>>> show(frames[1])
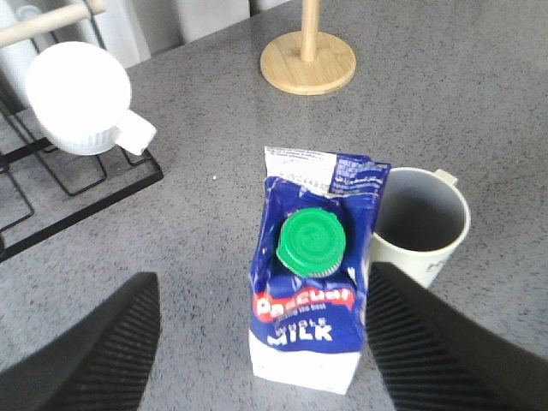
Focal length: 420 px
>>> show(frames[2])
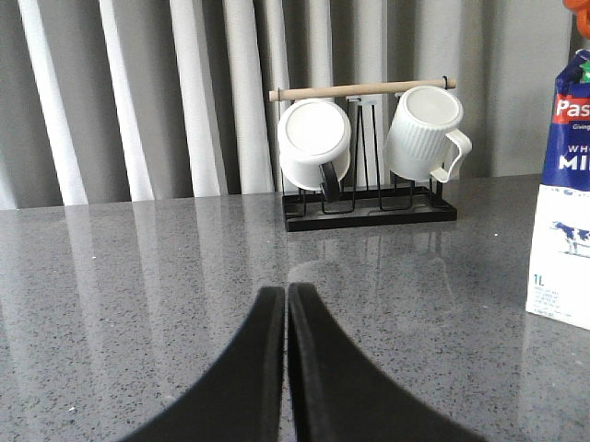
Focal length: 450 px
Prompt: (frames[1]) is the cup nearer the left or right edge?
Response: left

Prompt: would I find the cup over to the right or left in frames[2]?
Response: right

